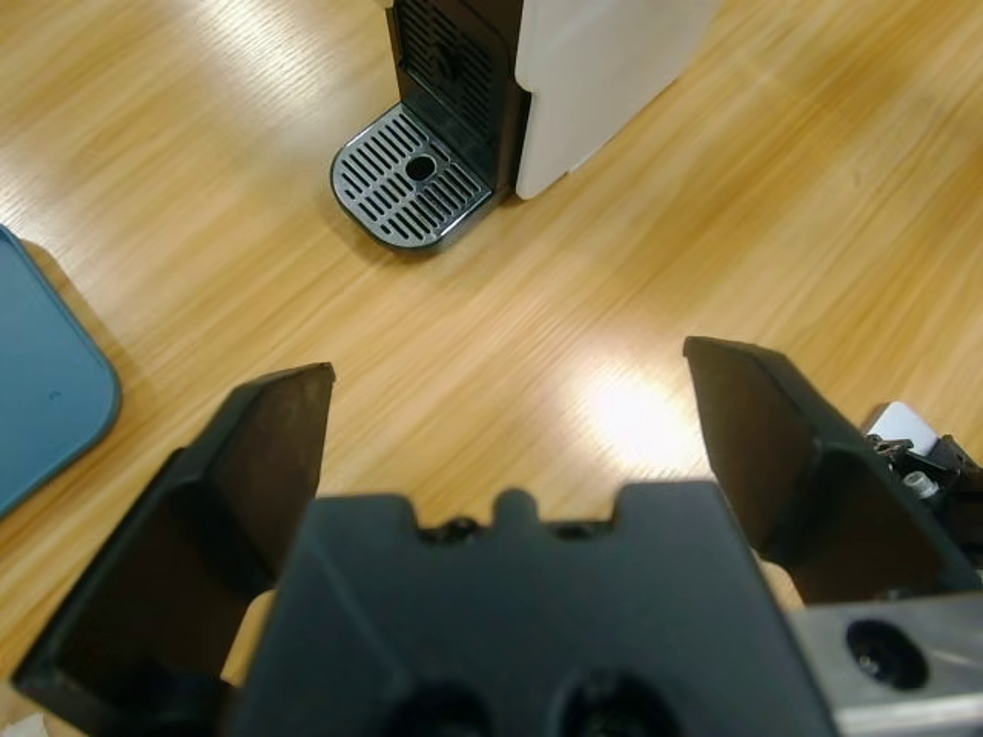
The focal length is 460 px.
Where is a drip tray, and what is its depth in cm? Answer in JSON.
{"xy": [401, 183], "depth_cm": 28.3}
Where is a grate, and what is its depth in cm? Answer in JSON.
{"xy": [446, 60], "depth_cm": 22.7}
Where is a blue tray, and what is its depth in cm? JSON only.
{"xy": [59, 387], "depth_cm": 26.1}
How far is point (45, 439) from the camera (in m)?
0.256
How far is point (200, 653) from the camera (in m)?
0.075
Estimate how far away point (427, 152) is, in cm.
28.7
